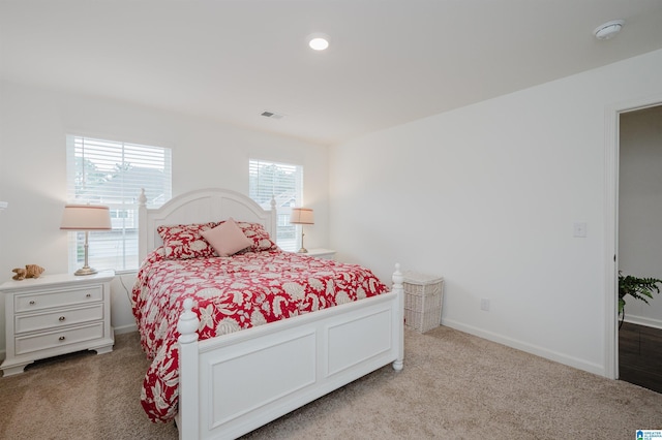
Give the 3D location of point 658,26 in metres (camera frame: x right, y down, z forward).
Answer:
(1.94, -1.15, 1.84)

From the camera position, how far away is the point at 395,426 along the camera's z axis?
1768 millimetres

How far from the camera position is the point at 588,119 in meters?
2.40

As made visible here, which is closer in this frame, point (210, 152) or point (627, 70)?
point (627, 70)

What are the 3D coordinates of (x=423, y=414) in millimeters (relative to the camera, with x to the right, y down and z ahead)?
(559, 1176, 1871)

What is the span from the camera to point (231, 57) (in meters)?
2.24

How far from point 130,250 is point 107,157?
0.97 meters

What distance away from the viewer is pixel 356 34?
1944mm

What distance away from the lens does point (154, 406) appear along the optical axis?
4.71 feet

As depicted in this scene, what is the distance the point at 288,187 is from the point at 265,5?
2904 mm

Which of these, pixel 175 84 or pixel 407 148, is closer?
pixel 175 84

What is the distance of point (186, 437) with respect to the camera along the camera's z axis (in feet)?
4.60

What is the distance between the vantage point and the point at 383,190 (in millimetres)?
4043

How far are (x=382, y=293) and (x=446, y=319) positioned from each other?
1.42 meters

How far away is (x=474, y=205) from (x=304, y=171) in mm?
2427

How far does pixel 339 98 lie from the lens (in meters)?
2.99

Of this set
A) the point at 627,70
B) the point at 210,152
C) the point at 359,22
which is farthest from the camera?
the point at 210,152

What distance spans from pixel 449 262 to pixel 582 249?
3.81ft

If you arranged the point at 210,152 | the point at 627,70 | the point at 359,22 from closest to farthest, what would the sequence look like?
1. the point at 359,22
2. the point at 627,70
3. the point at 210,152

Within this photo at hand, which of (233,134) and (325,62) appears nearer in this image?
(325,62)

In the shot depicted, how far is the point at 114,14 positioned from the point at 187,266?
1.74 metres

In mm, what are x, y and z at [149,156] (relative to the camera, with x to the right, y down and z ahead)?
(-1969, -690, 3363)

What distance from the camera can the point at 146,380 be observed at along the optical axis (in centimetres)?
149
